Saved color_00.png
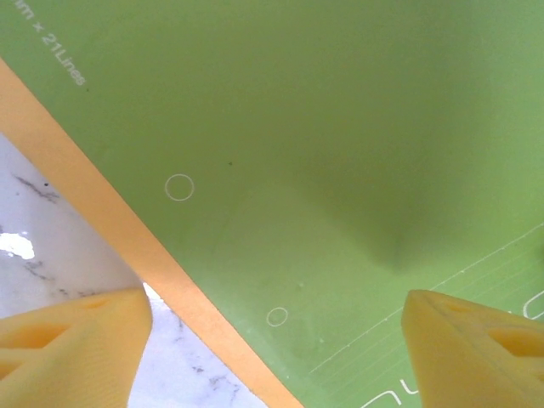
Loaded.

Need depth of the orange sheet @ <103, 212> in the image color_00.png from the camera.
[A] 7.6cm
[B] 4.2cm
[A] 7.6cm
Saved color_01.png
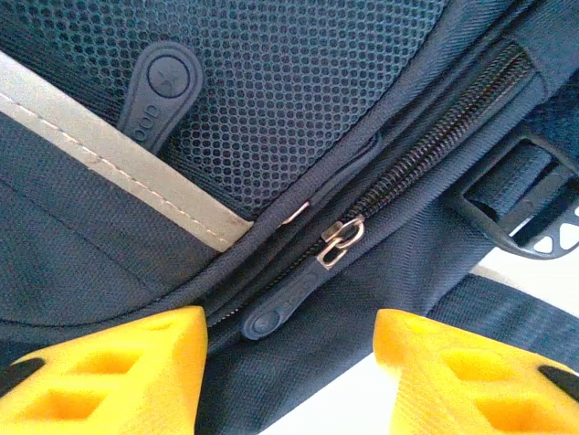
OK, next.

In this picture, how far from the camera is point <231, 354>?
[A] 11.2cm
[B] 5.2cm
[A] 11.2cm
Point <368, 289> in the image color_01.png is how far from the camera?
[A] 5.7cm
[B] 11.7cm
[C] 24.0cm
[B] 11.7cm
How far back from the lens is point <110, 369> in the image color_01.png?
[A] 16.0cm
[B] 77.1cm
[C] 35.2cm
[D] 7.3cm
[D] 7.3cm
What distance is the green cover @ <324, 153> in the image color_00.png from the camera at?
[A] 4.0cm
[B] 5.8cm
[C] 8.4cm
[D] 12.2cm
[C] 8.4cm
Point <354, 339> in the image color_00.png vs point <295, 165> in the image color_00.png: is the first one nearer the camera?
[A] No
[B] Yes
[A] No
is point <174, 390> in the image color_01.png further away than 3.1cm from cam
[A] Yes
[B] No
[A] Yes
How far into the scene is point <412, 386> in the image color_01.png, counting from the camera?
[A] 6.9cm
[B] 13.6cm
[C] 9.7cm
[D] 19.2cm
[A] 6.9cm
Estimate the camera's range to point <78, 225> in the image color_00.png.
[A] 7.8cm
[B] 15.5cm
[A] 7.8cm
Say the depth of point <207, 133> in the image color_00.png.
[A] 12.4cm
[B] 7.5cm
[B] 7.5cm
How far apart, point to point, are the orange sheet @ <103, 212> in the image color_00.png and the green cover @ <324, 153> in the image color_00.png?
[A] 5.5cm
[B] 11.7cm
[A] 5.5cm
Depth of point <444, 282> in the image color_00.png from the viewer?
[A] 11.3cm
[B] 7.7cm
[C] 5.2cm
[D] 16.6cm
[A] 11.3cm
